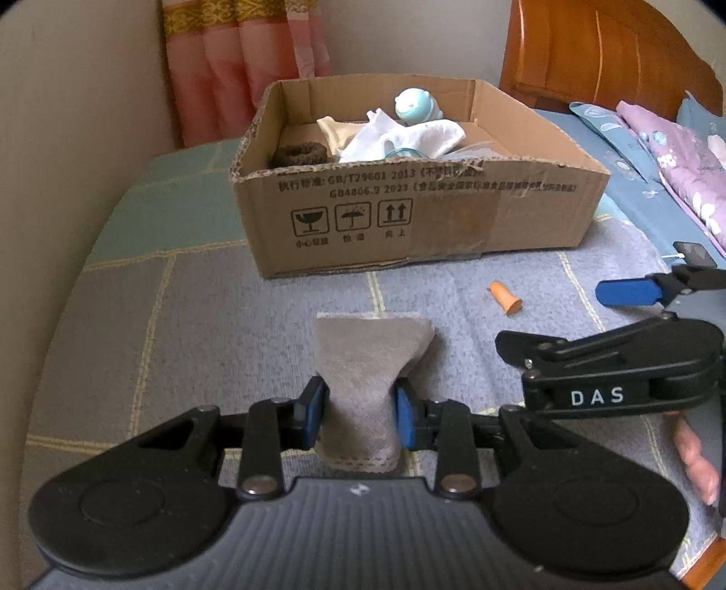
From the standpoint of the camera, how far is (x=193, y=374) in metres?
0.174

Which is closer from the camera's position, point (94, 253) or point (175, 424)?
point (175, 424)

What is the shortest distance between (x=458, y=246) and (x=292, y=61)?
57.1cm

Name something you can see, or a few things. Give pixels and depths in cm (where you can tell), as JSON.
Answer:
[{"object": "white cable", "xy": [676, 256]}, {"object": "grey cloth pouch", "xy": [363, 363], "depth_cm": 14.5}, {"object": "purple quilt", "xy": [672, 154]}, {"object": "blue plush toy", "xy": [415, 105], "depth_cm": 32.2}, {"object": "cardboard box", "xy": [454, 218], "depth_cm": 20.0}, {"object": "brown hair band", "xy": [300, 154]}]

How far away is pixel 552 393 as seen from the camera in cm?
12.5

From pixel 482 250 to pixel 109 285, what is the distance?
28.9 cm

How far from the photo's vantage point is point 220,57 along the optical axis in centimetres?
46.0

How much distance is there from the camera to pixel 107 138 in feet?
0.961

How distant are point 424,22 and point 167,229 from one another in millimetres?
1042

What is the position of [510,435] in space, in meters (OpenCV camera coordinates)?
(0.039, 0.033, 0.075)

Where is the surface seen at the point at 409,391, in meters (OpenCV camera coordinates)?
(0.019, 0.033, 0.125)

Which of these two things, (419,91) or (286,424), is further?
(419,91)

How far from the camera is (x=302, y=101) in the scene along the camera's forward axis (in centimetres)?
33.9

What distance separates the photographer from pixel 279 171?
6.25 inches

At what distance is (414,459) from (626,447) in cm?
13.4

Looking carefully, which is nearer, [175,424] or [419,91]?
[175,424]

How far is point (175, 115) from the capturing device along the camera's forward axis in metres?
0.524

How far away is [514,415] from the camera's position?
0.284 feet
